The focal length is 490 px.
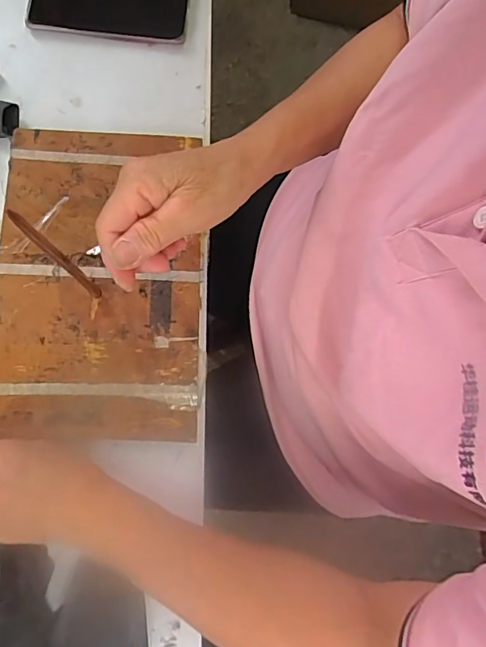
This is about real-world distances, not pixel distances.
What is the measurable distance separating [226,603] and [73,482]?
0.124m

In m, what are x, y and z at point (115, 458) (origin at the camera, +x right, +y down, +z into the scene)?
(-0.110, 0.108, 0.411)

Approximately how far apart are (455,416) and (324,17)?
1.379m

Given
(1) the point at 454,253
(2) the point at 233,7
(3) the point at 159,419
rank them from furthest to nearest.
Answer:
1. (2) the point at 233,7
2. (3) the point at 159,419
3. (1) the point at 454,253

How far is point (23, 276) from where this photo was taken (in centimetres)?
39.8

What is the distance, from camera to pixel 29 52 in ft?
1.400

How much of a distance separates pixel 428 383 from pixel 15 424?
11.99 inches

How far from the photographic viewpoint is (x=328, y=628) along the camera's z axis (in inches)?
12.33

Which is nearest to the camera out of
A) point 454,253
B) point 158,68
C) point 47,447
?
point 454,253

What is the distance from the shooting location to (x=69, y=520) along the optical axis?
1.114 ft

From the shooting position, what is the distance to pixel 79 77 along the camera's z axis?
436 millimetres

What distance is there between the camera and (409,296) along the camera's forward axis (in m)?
0.295

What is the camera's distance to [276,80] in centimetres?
129.3

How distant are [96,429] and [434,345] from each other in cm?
26.0

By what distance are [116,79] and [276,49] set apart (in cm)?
102.9

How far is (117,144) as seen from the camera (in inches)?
16.72

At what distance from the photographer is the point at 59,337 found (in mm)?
400

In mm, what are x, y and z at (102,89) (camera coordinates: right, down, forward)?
(-142, -236, 443)

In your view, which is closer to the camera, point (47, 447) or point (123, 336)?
point (47, 447)

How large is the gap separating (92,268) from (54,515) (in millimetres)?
192

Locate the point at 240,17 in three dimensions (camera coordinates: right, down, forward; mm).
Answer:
(-12, -868, 1271)

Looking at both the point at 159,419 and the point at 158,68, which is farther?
the point at 158,68

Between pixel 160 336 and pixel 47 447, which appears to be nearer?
pixel 47 447
